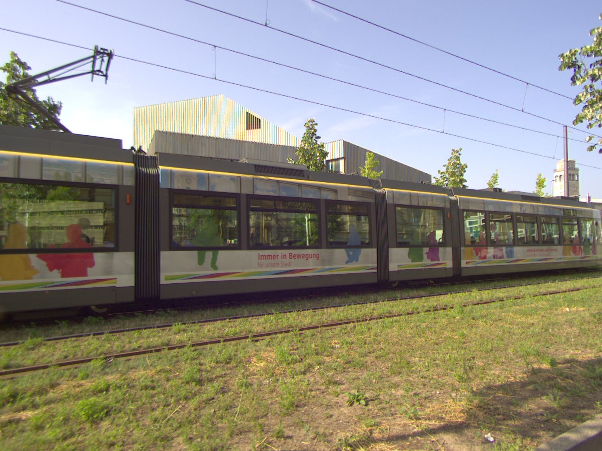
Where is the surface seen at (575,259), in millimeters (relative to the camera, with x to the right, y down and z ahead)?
(12610, 1519, 17441)

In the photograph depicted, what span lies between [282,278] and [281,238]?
95 cm

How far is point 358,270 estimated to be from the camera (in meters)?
10.5

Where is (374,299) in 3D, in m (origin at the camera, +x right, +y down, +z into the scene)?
(1.81, 1.75, 9.14)

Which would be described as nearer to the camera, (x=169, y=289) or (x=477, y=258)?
(x=169, y=289)

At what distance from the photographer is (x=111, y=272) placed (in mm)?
7052

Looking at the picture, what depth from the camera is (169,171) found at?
308 inches

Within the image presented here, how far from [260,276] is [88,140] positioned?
4.59m

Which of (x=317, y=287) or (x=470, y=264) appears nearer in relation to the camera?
(x=317, y=287)

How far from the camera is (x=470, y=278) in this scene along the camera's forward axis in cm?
1384

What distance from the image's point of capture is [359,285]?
39.0ft

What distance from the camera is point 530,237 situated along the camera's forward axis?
50.0ft

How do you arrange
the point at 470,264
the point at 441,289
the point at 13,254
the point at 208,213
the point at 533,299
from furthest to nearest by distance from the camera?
the point at 470,264 → the point at 441,289 → the point at 533,299 → the point at 208,213 → the point at 13,254

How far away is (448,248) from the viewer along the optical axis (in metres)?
12.7

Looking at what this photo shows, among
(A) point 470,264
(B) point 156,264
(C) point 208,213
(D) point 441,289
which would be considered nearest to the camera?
(B) point 156,264

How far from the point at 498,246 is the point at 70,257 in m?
13.9

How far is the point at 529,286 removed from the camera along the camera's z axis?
1144 cm

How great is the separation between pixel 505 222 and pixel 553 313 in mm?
8187

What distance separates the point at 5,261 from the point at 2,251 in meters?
0.18

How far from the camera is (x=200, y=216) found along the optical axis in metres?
8.22

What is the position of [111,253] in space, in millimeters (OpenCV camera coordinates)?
(-3699, 528, 7097)

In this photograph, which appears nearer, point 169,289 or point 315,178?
point 169,289

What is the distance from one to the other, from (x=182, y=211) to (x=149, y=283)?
5.18ft
